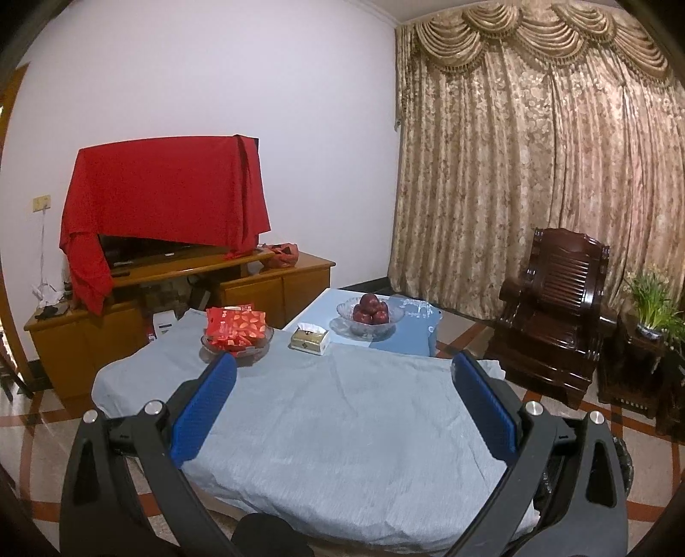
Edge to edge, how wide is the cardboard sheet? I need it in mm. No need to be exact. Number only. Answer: No cardboard sheet visible
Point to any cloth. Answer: 343,429
